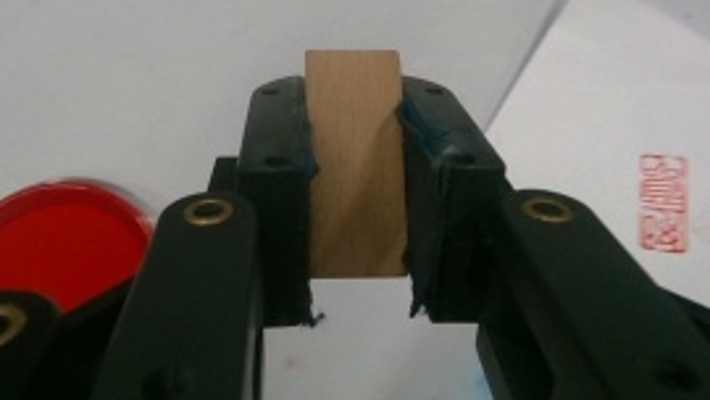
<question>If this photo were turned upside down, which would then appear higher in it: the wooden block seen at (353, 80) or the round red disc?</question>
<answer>the round red disc</answer>
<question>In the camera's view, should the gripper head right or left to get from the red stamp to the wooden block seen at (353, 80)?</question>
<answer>left</answer>
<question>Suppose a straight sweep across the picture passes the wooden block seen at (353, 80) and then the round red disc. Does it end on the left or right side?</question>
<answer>left</answer>
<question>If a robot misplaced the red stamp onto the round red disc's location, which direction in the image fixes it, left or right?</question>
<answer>right</answer>
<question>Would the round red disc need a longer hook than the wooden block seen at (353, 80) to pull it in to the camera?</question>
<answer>yes</answer>
